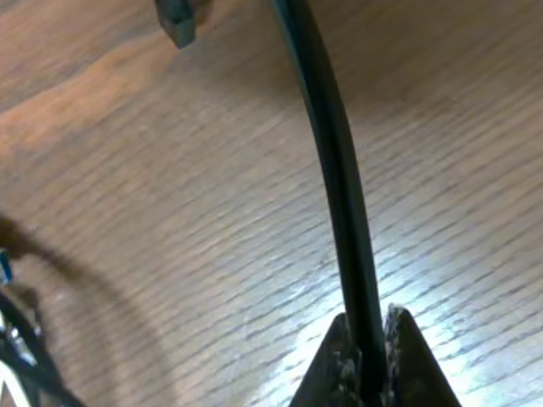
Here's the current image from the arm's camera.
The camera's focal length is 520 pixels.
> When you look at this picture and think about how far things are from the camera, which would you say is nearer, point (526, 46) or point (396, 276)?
point (526, 46)
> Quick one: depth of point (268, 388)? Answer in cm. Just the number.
19.5
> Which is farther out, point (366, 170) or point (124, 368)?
point (124, 368)
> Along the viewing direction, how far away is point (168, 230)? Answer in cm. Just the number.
19.0
